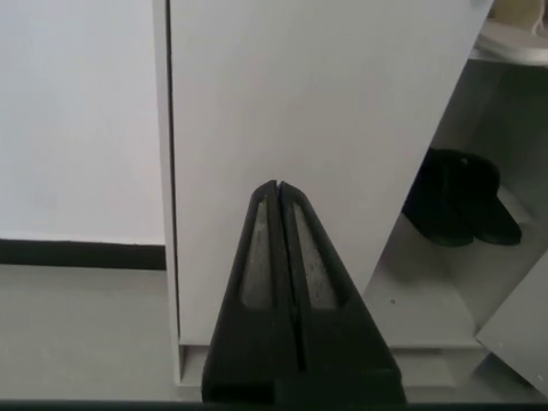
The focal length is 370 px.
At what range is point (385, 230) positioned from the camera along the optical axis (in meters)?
0.41

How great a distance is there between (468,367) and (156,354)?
20.87 inches

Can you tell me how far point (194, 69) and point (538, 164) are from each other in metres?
0.49

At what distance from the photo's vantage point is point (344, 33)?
280 mm

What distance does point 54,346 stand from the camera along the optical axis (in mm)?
619

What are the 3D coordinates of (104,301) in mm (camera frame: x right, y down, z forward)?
(-324, 184, 691)

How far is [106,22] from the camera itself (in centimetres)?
50.1

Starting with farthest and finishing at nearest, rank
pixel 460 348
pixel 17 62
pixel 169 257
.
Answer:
pixel 460 348, pixel 17 62, pixel 169 257

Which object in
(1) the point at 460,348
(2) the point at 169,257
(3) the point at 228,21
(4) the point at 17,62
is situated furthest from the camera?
(1) the point at 460,348

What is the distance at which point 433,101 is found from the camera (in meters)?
0.32

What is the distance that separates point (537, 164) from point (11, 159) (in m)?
0.80

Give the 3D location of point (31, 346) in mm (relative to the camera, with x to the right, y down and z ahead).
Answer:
(-420, 244, 613)

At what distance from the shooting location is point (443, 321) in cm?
63.0

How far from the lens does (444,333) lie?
61.2cm

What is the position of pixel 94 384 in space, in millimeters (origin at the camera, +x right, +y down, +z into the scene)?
(-293, 291, 584)

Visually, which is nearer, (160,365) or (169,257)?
(169,257)

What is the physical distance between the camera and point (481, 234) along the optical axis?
0.46m

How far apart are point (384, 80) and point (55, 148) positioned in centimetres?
53.8

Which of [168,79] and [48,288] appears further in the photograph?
[48,288]

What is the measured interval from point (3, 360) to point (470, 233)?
2.401ft

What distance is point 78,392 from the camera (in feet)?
1.85

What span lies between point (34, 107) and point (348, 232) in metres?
0.51

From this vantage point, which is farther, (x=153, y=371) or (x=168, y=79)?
(x=153, y=371)
